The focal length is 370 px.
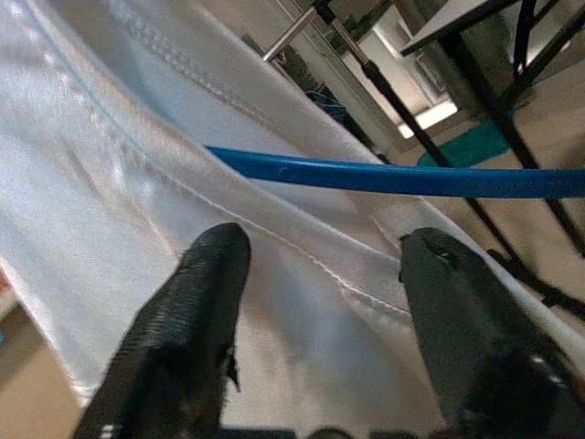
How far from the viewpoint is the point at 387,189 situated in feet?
0.331

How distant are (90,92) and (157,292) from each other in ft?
0.266

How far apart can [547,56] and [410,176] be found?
885mm

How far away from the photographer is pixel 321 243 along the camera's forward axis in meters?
0.114

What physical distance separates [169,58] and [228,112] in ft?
0.087

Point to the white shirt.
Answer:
(110, 183)

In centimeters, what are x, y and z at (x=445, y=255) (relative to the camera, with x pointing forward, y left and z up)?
(8.1, -3.4, -0.8)

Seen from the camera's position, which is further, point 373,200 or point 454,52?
point 454,52

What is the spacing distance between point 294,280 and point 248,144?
0.161 feet

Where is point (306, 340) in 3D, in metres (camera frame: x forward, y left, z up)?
(0.114, -0.004, -0.037)

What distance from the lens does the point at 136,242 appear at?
118mm

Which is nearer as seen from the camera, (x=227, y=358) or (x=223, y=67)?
(x=227, y=358)

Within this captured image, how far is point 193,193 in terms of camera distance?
4.30 inches

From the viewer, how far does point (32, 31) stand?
110 millimetres

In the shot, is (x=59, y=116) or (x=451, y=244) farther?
(x=59, y=116)

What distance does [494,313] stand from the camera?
64 mm

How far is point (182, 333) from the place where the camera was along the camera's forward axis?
0.198ft

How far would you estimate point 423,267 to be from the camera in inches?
3.40
